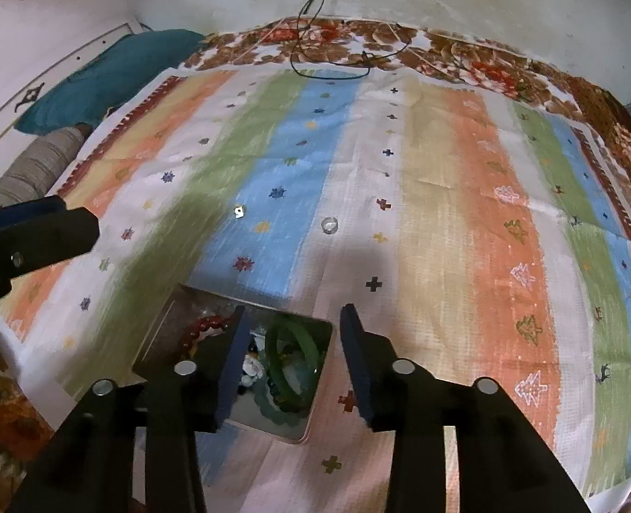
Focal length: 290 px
Say the depth of the spot at pixel [243, 119]. Give it in centimeters. A rough figure will do. Just the number.
49
Along the camera's optical axis, how much farther is the spot at pixel [227, 240] than the spot at pixel [167, 306]? Give it in centimeters. A rough figure will do. Just the number.
11
Now find how far the spot at pixel [168, 159] is from the spot at pixel [443, 31]. Give it in centimeters. A rough figure will do. Just the number.
89
Hey, which is nearer the camera, the spot at pixel [168, 159] or the spot at pixel [443, 31]?
spot at pixel [168, 159]
i need the depth for the spot at pixel [190, 197]
Give it in centimeters. A rough figure will do. Just the number.
37
depth of the spot at pixel [137, 154]
Give it in centimeters. A rough figure will do. Just the number.
46
Roughly how far is the spot at pixel [137, 154] from the spot at pixel [167, 306] in the actual scene? Give it in centimeters. A rough figure will do. Just the number.
41
